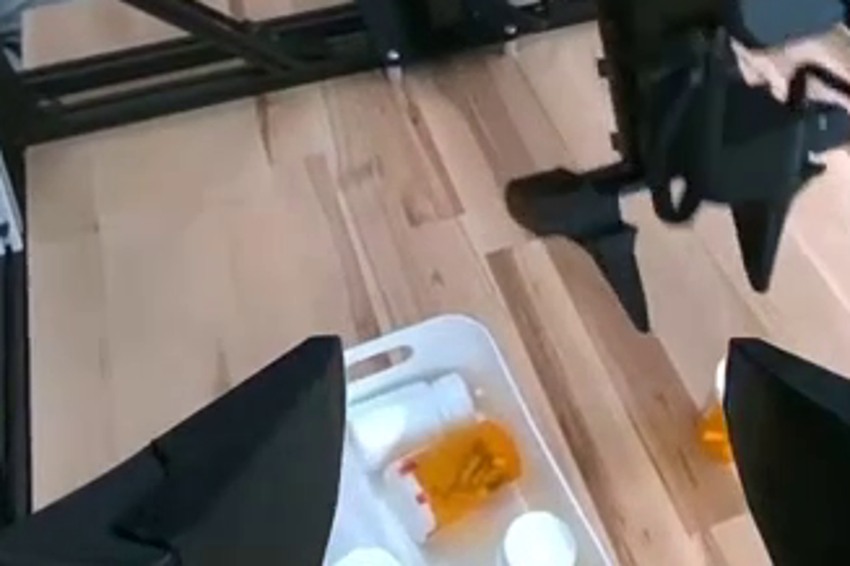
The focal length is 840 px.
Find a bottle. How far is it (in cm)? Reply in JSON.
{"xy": [448, 479], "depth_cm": 48.9}
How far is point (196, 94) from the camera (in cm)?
71.3
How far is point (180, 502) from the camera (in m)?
0.064
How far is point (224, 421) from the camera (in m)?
0.080
